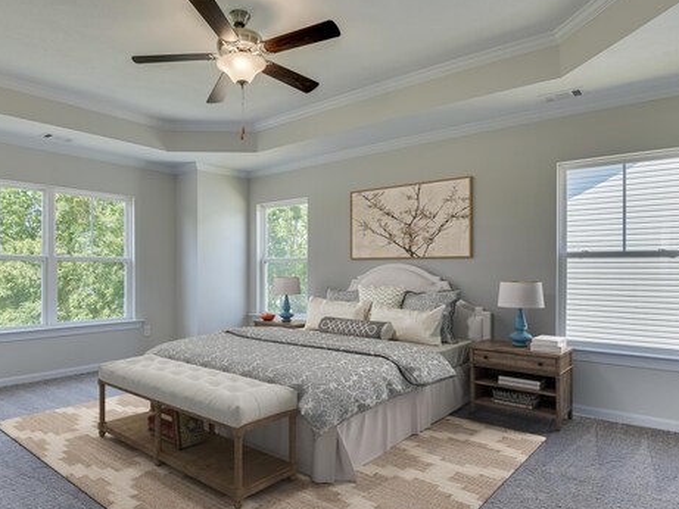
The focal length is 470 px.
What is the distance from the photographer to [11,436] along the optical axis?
3174mm

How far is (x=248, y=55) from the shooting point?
2.86 meters

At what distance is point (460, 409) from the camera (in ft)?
13.4

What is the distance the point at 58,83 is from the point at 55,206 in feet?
4.88

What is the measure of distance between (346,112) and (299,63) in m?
0.89

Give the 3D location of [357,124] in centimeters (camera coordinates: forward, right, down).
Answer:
(450, 15, -122)

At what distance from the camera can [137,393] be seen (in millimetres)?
2928

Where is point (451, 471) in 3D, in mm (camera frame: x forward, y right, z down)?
(2869, 667, 1311)

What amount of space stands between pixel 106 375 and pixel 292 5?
9.06ft

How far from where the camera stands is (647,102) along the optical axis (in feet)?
12.6

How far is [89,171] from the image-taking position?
5.22m

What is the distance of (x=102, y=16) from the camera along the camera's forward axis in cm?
299

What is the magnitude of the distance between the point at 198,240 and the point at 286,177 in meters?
1.37

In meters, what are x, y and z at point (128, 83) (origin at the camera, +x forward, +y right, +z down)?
(4.06, -1.85, -1.51)

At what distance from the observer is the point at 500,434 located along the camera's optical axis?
352 cm

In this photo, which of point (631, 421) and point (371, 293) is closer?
point (631, 421)

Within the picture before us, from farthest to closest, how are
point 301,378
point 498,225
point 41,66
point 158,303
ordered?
point 158,303 > point 498,225 > point 41,66 > point 301,378

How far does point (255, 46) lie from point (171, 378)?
2.09 meters

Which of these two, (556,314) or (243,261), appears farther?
(243,261)

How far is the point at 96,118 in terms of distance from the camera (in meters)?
4.57

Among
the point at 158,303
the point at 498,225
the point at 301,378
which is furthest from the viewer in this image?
the point at 158,303

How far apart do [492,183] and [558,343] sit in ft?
5.19

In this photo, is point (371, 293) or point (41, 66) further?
point (371, 293)
